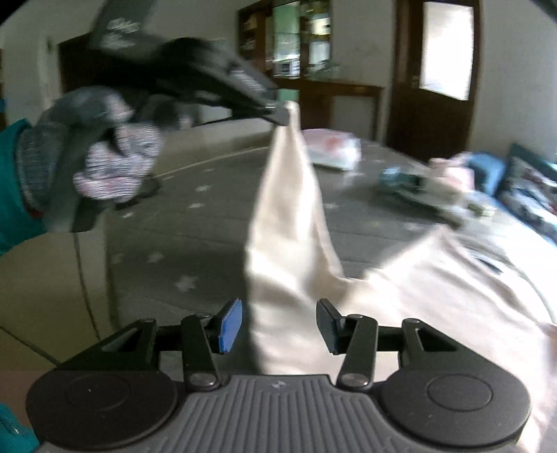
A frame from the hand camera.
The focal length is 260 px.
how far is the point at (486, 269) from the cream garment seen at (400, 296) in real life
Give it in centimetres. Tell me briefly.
Straight line: 16.6 cm.
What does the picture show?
A blurry indoor room where a black gripper with blue-tipped fingers is in front of a cream cloth, with another dark gripper-like device at upper left and a wooden door and furniture in the background.
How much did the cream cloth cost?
Can't tell from the photo.
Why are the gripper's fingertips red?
They aren't red; they're blue.
